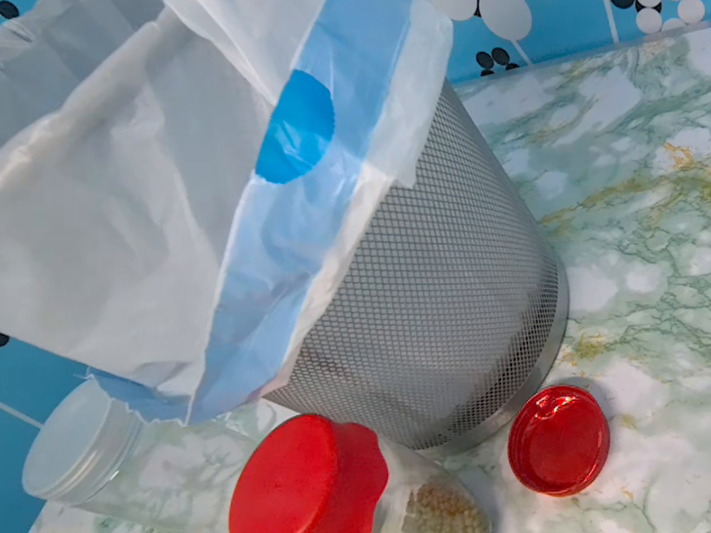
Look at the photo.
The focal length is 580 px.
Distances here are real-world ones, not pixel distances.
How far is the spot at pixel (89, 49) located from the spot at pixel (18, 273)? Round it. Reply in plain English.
The Euclidean distance from the spot at pixel (89, 49) to the spot at pixel (18, 273) measures 8 inches.

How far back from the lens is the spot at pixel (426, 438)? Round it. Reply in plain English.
The photo places the spot at pixel (426, 438) at a depth of 15 inches.

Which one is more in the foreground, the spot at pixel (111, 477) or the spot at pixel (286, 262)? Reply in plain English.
Comparing the spot at pixel (111, 477) with the spot at pixel (286, 262), the nearer to the camera is the spot at pixel (286, 262).

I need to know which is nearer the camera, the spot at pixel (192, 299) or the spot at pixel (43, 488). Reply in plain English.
In the depth comparison of the spot at pixel (192, 299) and the spot at pixel (43, 488), the closer one is the spot at pixel (192, 299).

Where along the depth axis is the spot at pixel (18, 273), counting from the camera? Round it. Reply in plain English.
The distance from the camera to the spot at pixel (18, 273) comes out to 10 inches.

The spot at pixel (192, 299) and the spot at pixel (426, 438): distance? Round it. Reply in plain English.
The spot at pixel (192, 299) and the spot at pixel (426, 438) sit about 7 inches from each other.

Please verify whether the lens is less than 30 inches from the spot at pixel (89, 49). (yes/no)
yes

